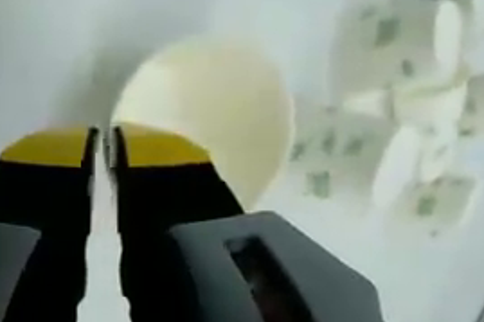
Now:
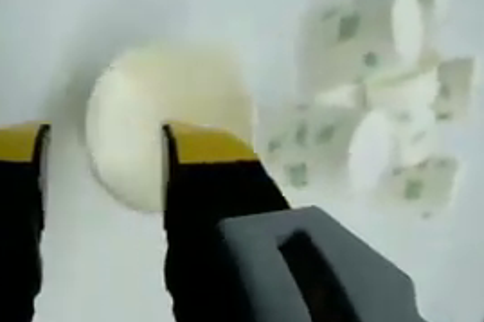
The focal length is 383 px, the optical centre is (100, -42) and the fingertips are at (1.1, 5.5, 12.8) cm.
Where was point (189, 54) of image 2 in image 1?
[222, 48]
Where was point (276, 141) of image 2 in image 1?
[300, 147]
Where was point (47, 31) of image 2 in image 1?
[76, 6]
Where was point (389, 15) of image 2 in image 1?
[432, 23]
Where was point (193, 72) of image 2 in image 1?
[224, 67]
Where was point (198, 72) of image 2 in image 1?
[230, 68]
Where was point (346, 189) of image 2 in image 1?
[367, 203]
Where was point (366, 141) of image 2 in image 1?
[395, 155]
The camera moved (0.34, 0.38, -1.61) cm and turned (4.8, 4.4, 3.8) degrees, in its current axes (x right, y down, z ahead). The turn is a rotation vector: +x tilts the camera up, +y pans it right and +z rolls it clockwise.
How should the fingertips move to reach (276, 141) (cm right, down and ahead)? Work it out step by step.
In image 1: (300, 147)
Lens distortion: too large to triangulate
Depth ~ 19.6 cm
Right of the camera ~ 10.6 cm
Down from the camera ~ 11.1 cm
From the fingertips = (right, down, depth) - fingertips = (10.6, 11.1, 19.6) - (1.1, 5.5, 12.8) = (9.5, 5.6, 6.8) cm
Would closing now pinch that exact spot? no
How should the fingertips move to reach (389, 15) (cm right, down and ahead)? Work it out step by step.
In image 1: (432, 23)
Lens distortion: too large to triangulate
Depth ~ 18.4 cm
Right of the camera ~ 17.7 cm
Down from the camera ~ 3.5 cm
From the fingertips = (right, down, depth) - fingertips = (17.7, 3.5, 18.4) - (1.1, 5.5, 12.8) = (16.6, -2.0, 5.6) cm
Would closing now pinch that exact spot? no
